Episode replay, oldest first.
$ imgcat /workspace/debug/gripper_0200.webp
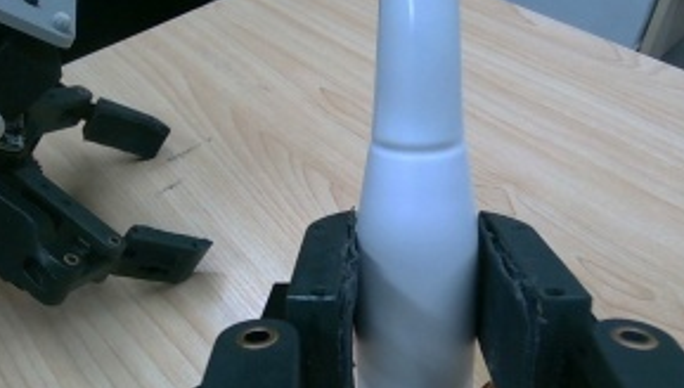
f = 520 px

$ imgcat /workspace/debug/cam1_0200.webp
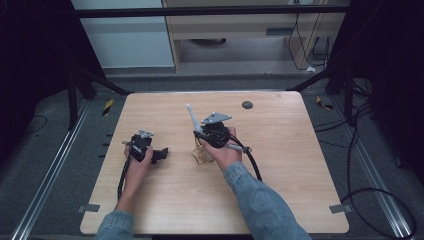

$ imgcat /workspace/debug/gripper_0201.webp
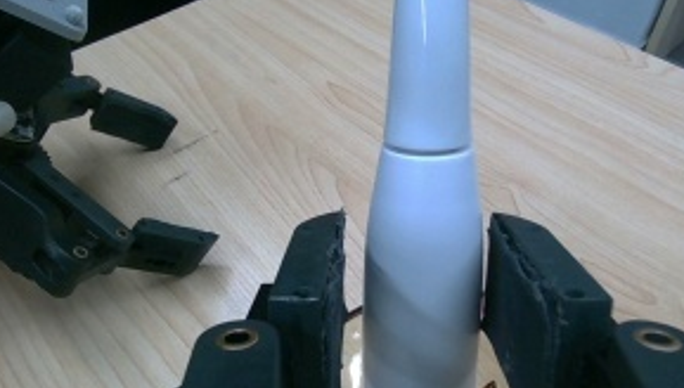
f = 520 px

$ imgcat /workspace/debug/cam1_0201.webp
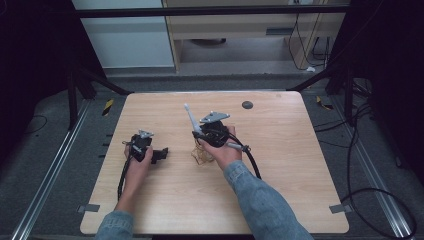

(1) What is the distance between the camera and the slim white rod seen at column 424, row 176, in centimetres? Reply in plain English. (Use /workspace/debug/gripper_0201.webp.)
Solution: The distance from the camera to the slim white rod seen at column 424, row 176 comes out to 8.4 cm.
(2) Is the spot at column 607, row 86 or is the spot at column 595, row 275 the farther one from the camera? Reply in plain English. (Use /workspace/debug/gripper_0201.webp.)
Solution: For the spot at column 607, row 86 versus the spot at column 595, row 275, the deeper object is the spot at column 607, row 86.
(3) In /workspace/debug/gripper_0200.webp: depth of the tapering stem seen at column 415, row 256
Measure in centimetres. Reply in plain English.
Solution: The tapering stem seen at column 415, row 256 appears at a camera distance of 8.5 cm.
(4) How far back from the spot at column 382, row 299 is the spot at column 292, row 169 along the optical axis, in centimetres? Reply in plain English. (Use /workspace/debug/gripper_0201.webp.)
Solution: The spot at column 292, row 169 is farther from the camera than the spot at column 382, row 299 by 20.1 cm.
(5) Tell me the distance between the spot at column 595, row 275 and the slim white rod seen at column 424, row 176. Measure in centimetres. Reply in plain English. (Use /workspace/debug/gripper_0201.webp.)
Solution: The slim white rod seen at column 424, row 176 lies at a distance from the spot at column 595, row 275 of about 18.7 cm.
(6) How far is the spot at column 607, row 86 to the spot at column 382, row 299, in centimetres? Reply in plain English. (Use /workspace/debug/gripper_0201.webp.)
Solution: The vector from the spot at column 607, row 86 to the spot at column 382, row 299 has a length of 30.5 cm.
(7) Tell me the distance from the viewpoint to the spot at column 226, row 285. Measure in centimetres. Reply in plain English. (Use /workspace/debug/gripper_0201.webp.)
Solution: The distance from the camera to the spot at column 226, row 285 is 24.2 cm.
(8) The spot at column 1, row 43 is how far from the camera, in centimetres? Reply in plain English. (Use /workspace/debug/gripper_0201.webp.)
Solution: The z-distance from the camera to the spot at column 1, row 43 is 18.0 cm.
